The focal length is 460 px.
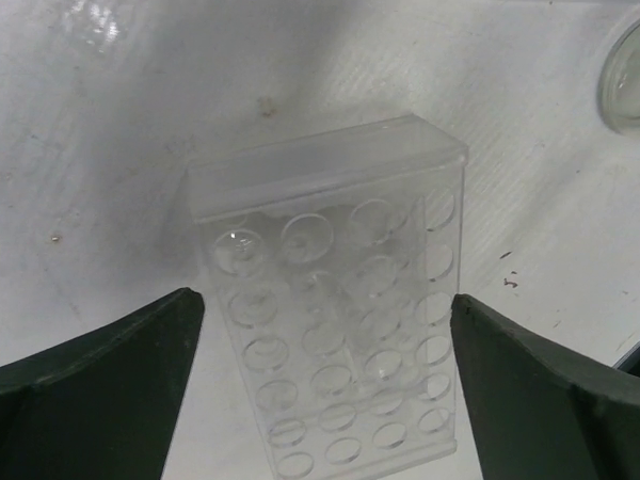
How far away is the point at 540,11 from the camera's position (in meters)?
0.147

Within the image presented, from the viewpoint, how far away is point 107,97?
5.14 inches

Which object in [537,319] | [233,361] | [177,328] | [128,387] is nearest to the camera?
[128,387]

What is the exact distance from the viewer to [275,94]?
5.53 inches

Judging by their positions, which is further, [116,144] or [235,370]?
[235,370]

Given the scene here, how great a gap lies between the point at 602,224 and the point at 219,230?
168 millimetres

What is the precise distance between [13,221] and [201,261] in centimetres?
5.6

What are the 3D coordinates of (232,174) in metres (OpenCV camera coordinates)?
(-0.026, -0.019, 0.136)

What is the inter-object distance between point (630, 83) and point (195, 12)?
0.482ft

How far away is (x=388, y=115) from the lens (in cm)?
15.2

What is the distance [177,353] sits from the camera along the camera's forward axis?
130 mm

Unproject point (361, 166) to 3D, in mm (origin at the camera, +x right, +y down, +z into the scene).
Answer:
(11, -20, 127)

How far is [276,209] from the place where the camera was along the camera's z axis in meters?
0.123

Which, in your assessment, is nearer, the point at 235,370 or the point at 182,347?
the point at 182,347

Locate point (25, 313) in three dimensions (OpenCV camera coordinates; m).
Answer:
(-0.097, 0.024, 0.154)

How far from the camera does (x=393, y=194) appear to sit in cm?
12.8

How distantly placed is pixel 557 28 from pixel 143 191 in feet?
0.474

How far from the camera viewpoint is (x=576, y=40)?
0.154m

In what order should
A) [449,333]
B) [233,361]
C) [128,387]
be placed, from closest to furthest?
1. [128,387]
2. [449,333]
3. [233,361]

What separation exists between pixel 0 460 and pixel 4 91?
0.327ft

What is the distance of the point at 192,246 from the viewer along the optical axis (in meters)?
0.157

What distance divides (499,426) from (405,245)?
0.056 meters

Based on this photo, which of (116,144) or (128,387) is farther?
(116,144)
